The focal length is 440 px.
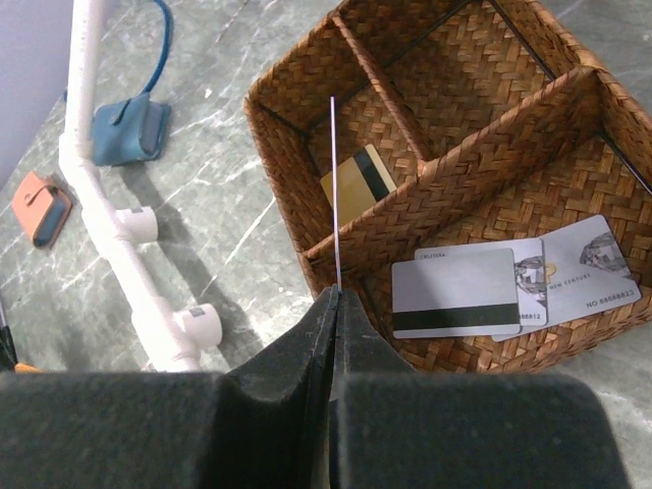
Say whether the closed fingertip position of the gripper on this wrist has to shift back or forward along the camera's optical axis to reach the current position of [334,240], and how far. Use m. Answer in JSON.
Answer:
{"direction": "forward", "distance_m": 0.110}

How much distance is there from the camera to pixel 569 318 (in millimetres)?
247

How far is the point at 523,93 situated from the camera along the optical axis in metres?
0.29

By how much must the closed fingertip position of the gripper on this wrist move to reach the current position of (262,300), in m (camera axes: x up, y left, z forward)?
(-0.030, 0.059, 0.239)

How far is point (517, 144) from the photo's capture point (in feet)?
0.79

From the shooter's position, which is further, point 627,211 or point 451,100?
point 451,100

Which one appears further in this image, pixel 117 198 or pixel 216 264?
pixel 117 198

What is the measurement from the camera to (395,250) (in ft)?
1.01

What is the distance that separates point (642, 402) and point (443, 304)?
12.2 cm

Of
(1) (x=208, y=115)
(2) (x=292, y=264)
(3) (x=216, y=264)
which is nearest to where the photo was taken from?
(2) (x=292, y=264)

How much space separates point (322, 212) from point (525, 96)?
0.17 m

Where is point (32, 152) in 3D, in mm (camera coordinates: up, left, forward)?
(148, 470, 737)

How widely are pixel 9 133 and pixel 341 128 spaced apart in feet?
2.07

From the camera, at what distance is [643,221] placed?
0.24 meters

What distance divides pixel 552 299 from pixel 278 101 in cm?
24.8

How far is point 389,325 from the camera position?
31.3 centimetres

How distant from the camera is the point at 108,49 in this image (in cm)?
66.7

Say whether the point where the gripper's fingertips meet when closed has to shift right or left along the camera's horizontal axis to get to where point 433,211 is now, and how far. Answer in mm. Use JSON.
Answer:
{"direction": "right", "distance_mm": 63}

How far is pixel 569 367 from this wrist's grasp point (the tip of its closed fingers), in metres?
0.17

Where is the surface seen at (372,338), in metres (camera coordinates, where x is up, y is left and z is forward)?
(-0.021, -0.010, 0.097)

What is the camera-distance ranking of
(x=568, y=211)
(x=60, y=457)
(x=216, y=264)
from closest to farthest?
(x=60, y=457), (x=568, y=211), (x=216, y=264)

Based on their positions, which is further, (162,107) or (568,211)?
(162,107)

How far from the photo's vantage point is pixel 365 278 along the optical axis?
33.0cm

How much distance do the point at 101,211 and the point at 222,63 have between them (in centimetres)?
20.6

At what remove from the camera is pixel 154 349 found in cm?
35.5

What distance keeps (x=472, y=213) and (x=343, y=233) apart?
9.7 centimetres

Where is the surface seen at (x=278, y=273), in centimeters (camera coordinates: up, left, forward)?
(-2.5, 4.0, 38.4)
